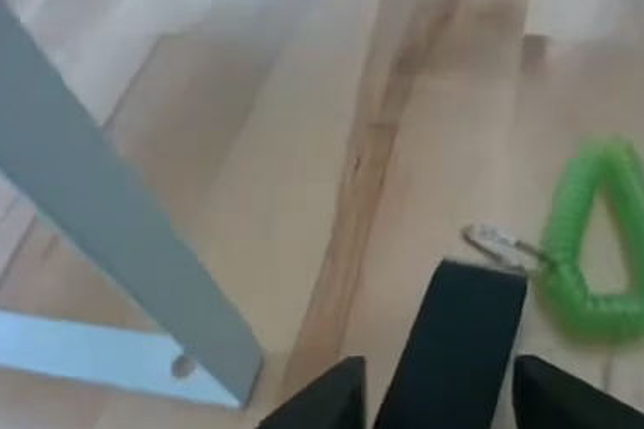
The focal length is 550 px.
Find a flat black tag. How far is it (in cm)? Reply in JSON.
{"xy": [454, 343], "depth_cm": 11.3}
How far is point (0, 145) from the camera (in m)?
0.062
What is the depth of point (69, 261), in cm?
16.6
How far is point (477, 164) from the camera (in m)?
0.165
